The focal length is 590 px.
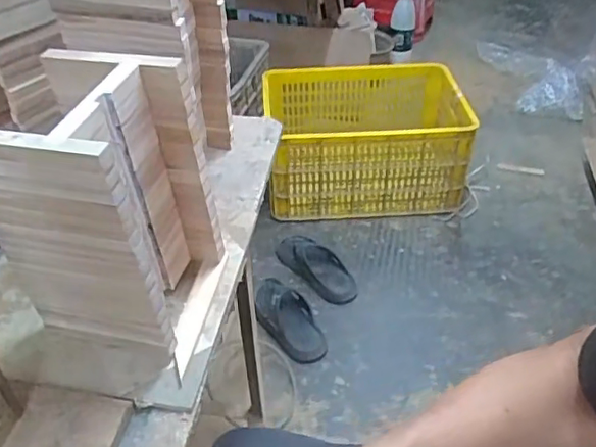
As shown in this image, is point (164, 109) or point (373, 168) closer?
point (164, 109)

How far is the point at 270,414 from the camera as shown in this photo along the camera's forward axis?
1.31m

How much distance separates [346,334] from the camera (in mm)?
1481

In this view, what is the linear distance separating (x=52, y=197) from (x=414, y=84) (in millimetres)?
1520

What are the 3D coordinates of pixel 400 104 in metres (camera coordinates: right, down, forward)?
(0.338, -0.392, 1.962)

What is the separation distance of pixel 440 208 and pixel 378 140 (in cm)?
32.5

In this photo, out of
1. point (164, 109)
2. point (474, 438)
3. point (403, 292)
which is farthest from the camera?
point (403, 292)

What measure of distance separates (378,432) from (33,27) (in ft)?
3.31

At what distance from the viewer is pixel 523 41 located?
8.042ft

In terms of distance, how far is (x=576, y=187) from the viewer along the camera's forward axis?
1811mm

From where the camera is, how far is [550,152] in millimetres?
1955

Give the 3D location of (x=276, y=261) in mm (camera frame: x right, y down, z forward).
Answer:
(-60, 106, 1640)

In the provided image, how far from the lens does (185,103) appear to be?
0.59m

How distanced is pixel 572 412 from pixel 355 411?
0.94 metres

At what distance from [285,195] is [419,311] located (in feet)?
1.64

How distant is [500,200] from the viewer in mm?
1797

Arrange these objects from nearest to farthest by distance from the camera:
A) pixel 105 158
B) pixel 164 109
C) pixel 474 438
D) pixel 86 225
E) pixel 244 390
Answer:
pixel 474 438 → pixel 105 158 → pixel 86 225 → pixel 164 109 → pixel 244 390

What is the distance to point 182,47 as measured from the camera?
0.69 m

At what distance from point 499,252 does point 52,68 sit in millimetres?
1354

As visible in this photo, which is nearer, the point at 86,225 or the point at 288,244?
the point at 86,225

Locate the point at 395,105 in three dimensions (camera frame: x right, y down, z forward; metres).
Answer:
(0.322, -0.390, 1.968)

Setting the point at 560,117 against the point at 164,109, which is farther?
the point at 560,117

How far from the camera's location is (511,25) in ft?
8.45
